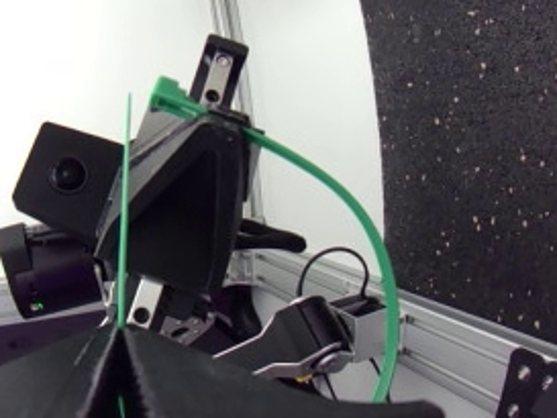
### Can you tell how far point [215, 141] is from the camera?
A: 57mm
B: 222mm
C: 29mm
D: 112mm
D

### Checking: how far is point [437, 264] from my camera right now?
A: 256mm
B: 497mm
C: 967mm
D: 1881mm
B

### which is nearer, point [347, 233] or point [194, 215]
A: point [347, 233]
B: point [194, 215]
B

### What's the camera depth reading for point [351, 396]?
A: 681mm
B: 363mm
A

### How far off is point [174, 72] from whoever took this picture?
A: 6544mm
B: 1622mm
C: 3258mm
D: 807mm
D

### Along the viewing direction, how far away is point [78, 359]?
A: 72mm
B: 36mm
A

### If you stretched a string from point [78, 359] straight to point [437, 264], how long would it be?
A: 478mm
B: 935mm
A

